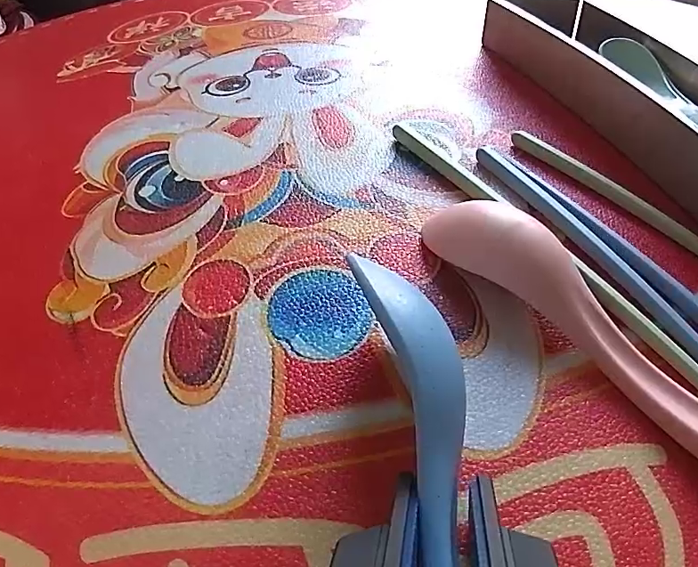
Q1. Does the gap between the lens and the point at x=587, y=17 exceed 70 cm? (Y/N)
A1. N.

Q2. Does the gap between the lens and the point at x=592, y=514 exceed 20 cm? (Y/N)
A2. N.

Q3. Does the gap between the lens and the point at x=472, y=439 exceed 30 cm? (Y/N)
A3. N.

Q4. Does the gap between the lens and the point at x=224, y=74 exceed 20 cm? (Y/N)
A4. Y.

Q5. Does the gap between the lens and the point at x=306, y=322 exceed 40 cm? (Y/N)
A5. N.

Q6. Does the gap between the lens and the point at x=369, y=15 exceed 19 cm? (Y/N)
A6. Y.

